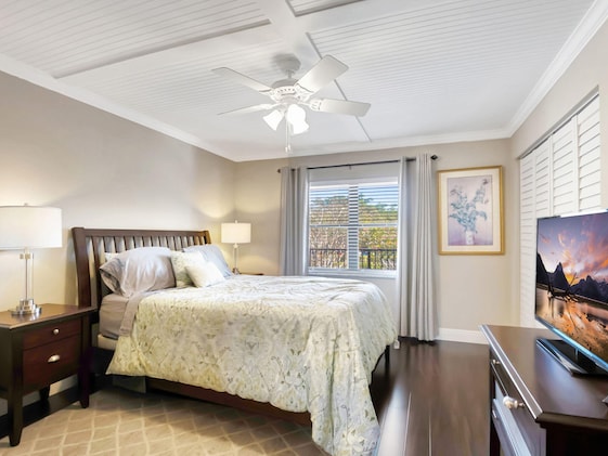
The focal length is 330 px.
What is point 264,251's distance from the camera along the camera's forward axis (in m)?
5.13

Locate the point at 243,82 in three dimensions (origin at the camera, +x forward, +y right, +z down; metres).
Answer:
(2.22, -0.40, -0.97)

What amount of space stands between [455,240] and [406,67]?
95.0 inches

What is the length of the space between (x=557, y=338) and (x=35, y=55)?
372cm

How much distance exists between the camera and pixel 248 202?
5279mm

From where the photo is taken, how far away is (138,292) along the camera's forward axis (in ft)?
9.33

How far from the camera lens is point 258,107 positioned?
2618 mm

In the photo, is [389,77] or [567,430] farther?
[389,77]

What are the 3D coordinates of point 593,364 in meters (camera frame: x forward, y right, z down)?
(1.15, 1.03, 0.48)

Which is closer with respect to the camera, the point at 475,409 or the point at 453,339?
the point at 475,409

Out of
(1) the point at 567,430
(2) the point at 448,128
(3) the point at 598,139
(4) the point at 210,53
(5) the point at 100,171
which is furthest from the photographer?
(2) the point at 448,128

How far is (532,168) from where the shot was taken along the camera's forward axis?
3.22 m

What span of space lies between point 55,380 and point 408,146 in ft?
14.1

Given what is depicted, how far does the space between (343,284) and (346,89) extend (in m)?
1.76

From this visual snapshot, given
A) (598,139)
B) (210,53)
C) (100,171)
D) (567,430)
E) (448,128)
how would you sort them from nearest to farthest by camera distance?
1. (567,430)
2. (598,139)
3. (210,53)
4. (100,171)
5. (448,128)

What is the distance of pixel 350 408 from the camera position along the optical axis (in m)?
1.89

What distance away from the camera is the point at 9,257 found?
2505 millimetres

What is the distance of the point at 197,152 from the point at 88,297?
2334 mm

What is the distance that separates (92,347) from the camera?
9.35ft

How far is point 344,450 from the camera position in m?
1.81

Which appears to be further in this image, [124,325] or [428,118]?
[428,118]

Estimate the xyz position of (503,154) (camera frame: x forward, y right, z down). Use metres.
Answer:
(3.95, 2.42, -0.89)

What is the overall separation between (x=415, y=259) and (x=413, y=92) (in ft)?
6.80
